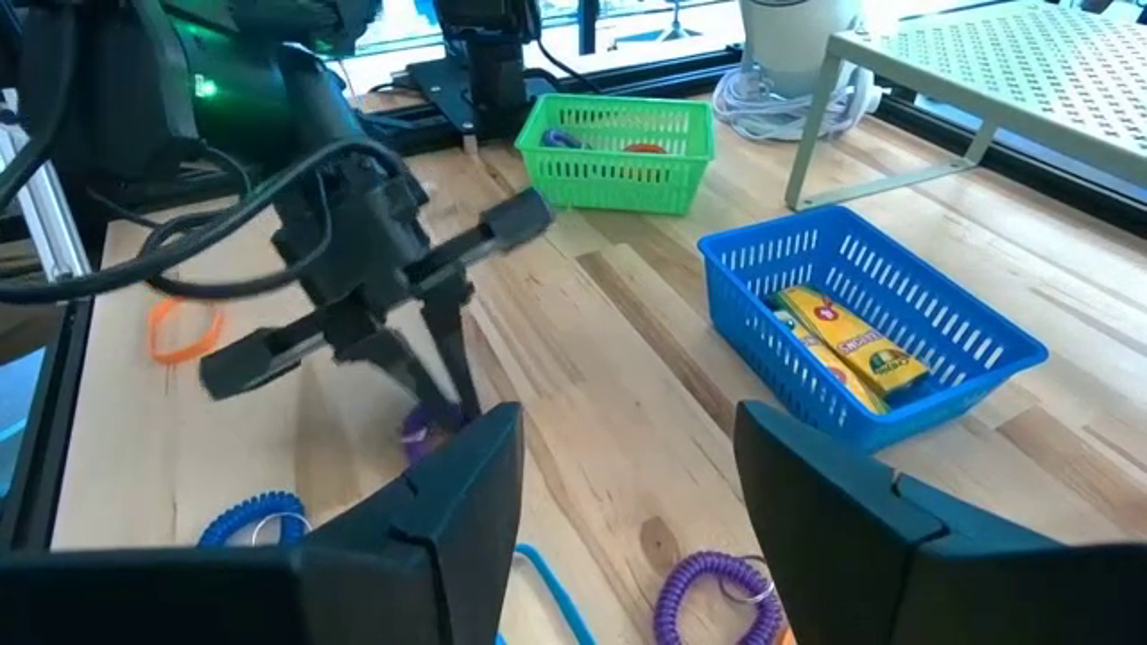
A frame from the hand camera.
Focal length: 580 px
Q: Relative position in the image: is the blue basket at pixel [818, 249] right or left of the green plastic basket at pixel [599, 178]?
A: Right.
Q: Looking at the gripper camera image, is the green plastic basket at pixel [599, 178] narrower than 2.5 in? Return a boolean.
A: False
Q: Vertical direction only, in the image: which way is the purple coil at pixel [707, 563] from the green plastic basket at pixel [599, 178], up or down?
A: Down.
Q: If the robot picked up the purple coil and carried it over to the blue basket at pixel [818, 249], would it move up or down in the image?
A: Up.
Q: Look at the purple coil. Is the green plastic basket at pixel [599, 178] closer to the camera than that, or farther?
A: Farther.
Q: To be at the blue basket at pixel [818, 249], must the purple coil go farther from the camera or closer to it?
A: Farther.
